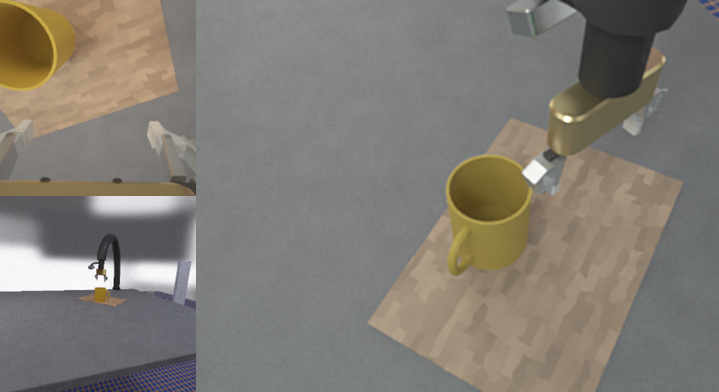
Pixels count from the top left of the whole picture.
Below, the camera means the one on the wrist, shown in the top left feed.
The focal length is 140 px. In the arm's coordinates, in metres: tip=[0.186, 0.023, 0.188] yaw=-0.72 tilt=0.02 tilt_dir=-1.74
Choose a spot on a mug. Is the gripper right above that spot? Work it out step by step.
Mug: at (17, 42)
Spot straight below the gripper: (97, 73)
Offset right in the picture ≈ -0.116 m
Offset up in the picture ≈ 0.053 m
Picture right, in the arm's axes = (cos(yaw), sin(yaw)) = (cos(-0.72), sin(-0.72)) = (0.752, -0.659)
Picture up, in the arm's axes = (-sin(yaw), cos(yaw)) = (0.659, 0.752)
Move = offset right × picture right + offset up × picture up = -0.116 × (0.752, -0.659) + 0.053 × (0.659, 0.752) = (-0.052, 0.116) m
Target = tip + move = (0.186, 0.023) + (-0.052, 0.116) = (0.134, 0.139) m
Length of the move = √((-0.052)² + 0.116²) = 0.127 m
Lined up (within 0.02 m)? 0.127 ≥ 0.02, so no
